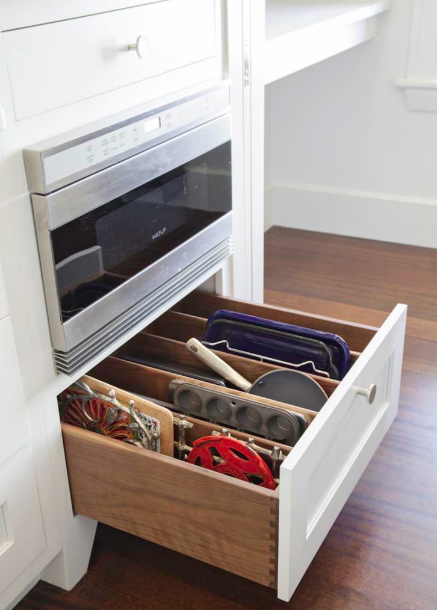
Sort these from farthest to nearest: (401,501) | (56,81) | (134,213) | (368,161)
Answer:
(368,161) > (401,501) > (134,213) > (56,81)

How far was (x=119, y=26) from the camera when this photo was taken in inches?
43.7

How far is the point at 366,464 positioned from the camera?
1.42 m

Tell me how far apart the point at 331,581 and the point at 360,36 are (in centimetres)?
173

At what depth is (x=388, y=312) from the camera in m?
2.26

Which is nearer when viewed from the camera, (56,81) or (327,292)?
(56,81)

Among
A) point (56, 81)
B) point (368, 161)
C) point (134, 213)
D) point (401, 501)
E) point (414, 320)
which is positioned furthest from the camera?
point (368, 161)

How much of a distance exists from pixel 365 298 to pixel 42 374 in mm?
1436

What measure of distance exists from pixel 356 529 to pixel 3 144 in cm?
99

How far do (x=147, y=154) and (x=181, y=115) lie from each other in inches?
4.7

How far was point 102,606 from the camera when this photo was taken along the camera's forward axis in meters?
1.28

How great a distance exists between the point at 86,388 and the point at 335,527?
0.59 metres

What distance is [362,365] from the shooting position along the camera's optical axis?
4.09 feet

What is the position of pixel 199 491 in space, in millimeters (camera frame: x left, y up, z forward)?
(28, -277, 1089)

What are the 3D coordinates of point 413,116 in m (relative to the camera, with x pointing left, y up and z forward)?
(-0.68, 0.66, 2.56)

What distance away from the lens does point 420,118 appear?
100 inches

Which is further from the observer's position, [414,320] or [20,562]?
[414,320]

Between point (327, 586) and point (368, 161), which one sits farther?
point (368, 161)

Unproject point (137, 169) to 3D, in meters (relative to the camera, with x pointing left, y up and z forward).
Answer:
(0.13, 0.22, 1.18)

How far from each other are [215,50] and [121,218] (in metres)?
0.42

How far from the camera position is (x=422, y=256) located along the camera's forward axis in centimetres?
262

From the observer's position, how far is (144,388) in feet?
4.44

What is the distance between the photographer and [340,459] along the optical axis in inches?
49.4
